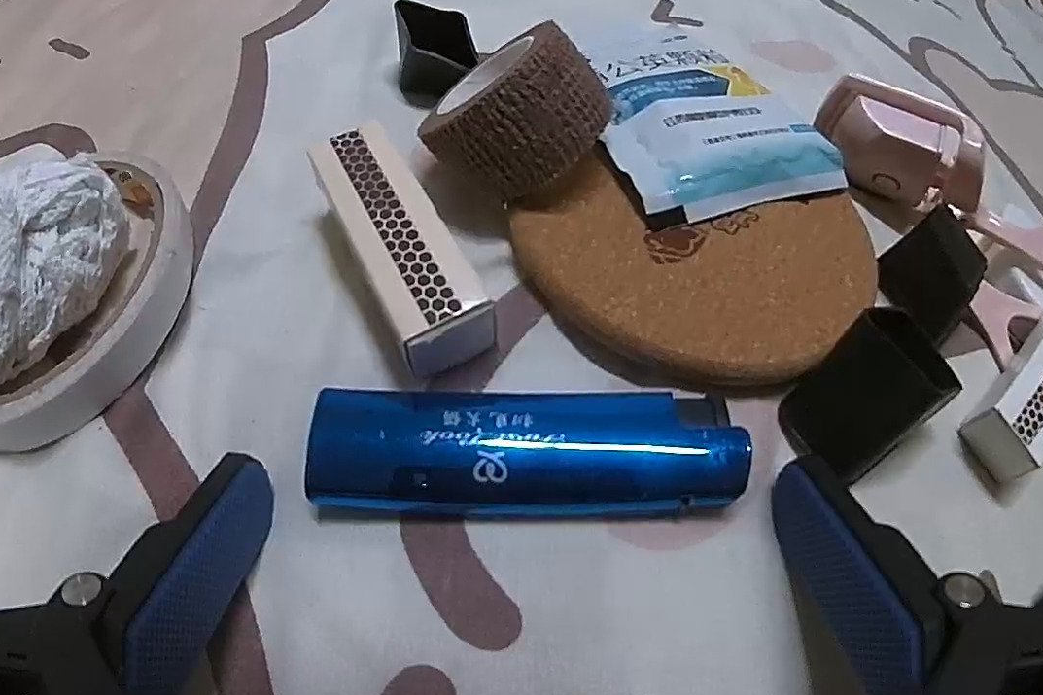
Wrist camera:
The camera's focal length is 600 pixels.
From the image, the width of the blue lighter is estimated at 2 cm.
The estimated depth of the blue lighter from the camera is 10 cm.
